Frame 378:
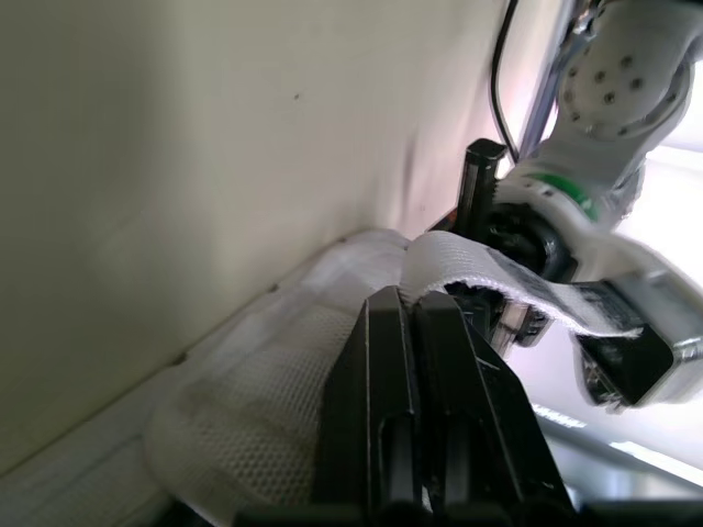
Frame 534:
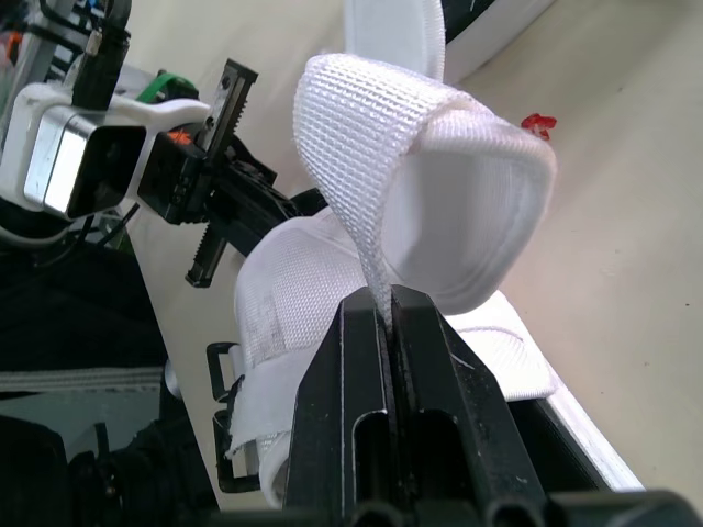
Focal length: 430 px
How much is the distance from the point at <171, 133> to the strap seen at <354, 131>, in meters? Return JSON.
{"estimate_m": 0.159}

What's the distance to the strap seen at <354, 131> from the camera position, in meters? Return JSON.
{"estimate_m": 0.075}

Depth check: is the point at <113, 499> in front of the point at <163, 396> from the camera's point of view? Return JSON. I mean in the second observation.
{"estimate": true}

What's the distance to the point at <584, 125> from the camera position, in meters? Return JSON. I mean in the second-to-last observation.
{"estimate_m": 0.199}

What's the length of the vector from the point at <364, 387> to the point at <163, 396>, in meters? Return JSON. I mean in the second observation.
{"estimate_m": 0.438}

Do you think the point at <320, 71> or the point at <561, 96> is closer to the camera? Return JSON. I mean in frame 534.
{"estimate": "point at <320, 71>"}

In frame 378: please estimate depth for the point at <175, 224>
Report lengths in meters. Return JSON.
{"estimate_m": 0.096}

